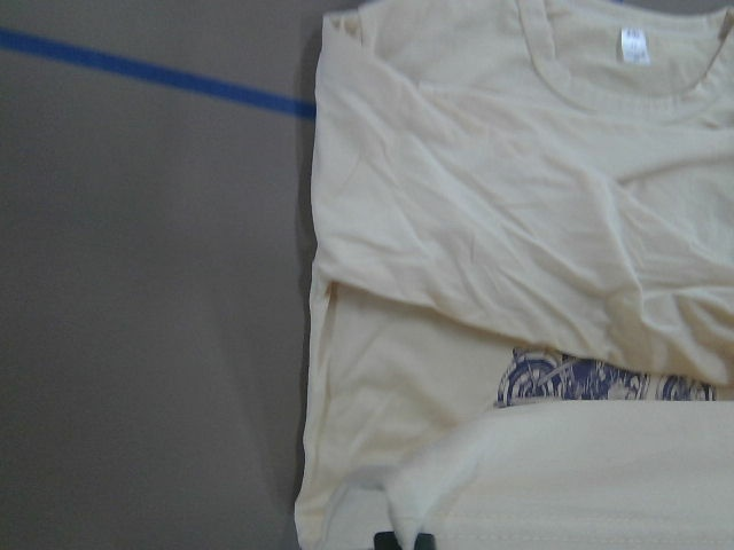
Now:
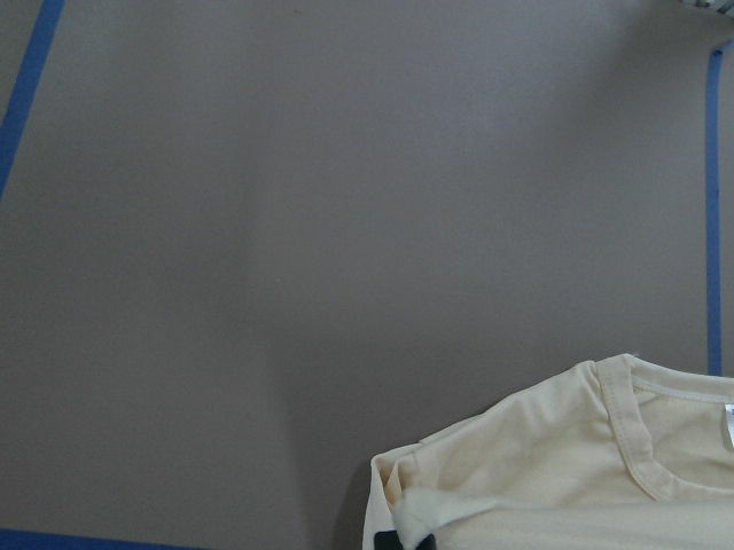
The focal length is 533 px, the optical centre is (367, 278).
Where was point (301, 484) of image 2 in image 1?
[264, 26]
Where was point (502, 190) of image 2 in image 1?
out of view
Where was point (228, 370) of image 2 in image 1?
out of view
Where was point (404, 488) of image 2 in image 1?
[351, 36]
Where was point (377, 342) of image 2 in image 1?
out of view
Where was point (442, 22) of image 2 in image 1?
out of view
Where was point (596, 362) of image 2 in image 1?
out of view
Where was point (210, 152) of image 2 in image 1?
out of view
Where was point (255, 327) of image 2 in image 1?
out of view
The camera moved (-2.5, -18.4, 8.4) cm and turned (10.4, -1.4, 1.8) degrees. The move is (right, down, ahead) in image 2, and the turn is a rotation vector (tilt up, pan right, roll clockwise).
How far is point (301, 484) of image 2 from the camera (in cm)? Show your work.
Same point in image 1: (264, 26)
Lens distortion: small
Without the rotation = (264, 26) rotated by (-10.4, 1.4, -1.8) degrees = (278, 140)
Parallax in y = 140 − 484 = -344 px
Pixels from centre = 140 − 278 = -138 px
Depth = (focal length × move down − pixels from centre × move ahead) ÷ parallax = (533 × (-18.4) − (-138) × 8.4) ÷ (-344) = (-9807.2 − (-1159.2)) ÷ (-344) = -8648 ÷ (-344) = 25.1 cm
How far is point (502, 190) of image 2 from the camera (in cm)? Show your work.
Same point in image 1: out of view, so can't triangulate
Depth ≈ 30.6 cm
